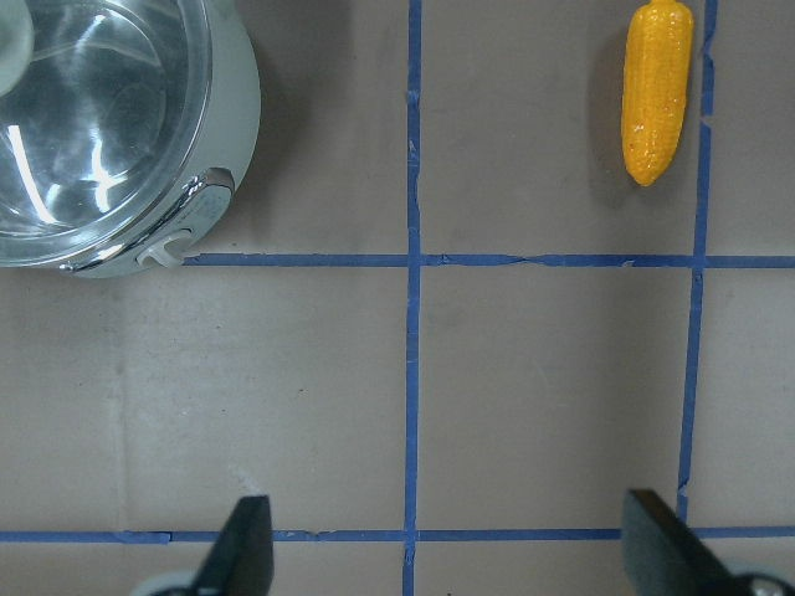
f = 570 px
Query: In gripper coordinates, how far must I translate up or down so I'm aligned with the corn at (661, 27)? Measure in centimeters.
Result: The gripper should go 23.2cm up.
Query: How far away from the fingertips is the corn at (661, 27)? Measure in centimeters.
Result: It measures 40.6cm.
